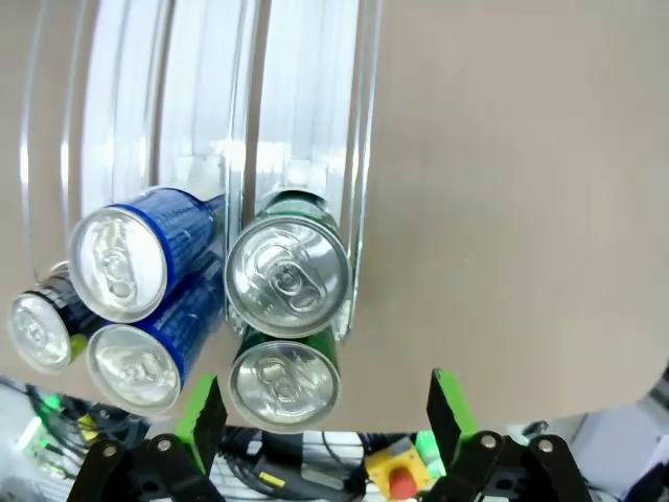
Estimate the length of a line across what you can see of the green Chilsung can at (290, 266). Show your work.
Physical size ≈ 5.0 cm
Edge pixels: (248, 227), (338, 311)
Size in pixels = √((338 - 248)² + (311 - 227)²) = 123 px
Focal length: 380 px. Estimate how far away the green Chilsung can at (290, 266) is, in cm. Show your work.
Distance = focal length × physical size / size in pixels = 380 × 5.0 / 123 = 15.4 cm
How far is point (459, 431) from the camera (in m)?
0.097
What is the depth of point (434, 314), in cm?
31.7
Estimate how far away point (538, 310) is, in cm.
32.4
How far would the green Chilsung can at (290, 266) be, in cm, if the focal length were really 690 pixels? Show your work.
Distance = focal length × physical size / size in pixels = 690 × 5.0 / 123 = 28.0 cm
